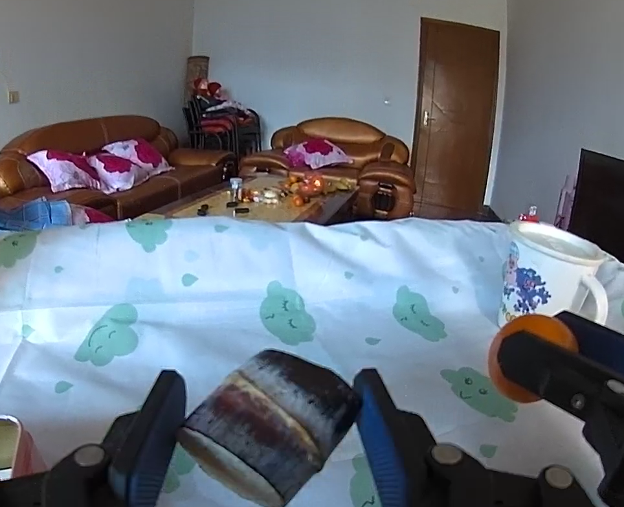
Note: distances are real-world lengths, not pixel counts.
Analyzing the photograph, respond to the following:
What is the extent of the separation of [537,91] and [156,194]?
308.9 cm

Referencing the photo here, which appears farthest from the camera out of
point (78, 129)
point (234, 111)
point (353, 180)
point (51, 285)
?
point (234, 111)

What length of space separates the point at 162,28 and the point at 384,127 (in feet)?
8.522

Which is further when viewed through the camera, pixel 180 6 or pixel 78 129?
pixel 180 6

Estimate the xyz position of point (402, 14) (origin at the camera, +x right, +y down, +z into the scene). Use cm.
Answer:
(102.8, -255.8, 361.9)

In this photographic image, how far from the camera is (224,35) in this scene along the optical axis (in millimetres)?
4024

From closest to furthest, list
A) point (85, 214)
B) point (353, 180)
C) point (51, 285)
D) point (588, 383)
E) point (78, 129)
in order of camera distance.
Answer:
point (588, 383)
point (51, 285)
point (85, 214)
point (78, 129)
point (353, 180)

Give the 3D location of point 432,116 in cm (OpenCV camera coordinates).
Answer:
(130.6, -146.2, 393.7)

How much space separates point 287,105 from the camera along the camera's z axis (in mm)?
4164

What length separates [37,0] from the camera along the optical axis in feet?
6.362

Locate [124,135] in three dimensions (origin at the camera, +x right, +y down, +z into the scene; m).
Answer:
(-1.526, -1.005, 2.922)

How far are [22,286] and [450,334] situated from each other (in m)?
0.379

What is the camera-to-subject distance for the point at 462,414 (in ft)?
0.765

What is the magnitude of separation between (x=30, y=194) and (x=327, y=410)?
234.6 cm

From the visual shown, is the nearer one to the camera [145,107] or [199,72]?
[145,107]

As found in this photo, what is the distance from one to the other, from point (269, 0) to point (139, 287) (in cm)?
454.2

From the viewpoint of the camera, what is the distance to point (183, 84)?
4088mm

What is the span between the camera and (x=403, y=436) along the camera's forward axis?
84mm

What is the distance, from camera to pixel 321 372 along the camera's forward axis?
4.03 inches

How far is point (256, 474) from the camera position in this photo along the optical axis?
8.0 centimetres

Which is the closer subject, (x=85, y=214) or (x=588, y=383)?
(x=588, y=383)

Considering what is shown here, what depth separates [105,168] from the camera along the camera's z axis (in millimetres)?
2303

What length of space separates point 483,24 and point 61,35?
13.244 ft
